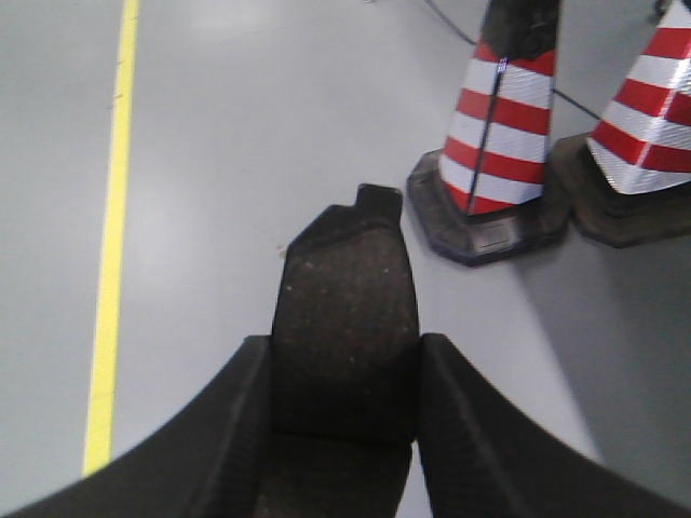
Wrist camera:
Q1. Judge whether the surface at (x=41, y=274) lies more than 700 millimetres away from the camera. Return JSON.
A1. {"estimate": true}

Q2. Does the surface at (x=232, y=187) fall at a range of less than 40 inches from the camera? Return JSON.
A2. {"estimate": false}

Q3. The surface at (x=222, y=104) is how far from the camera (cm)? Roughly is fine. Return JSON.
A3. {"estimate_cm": 174}

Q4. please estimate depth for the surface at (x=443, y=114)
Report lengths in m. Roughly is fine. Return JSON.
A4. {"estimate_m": 1.62}

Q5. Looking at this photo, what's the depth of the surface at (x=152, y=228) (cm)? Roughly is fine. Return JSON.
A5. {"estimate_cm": 147}

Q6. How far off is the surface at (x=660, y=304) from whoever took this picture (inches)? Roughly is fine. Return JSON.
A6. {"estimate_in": 47}

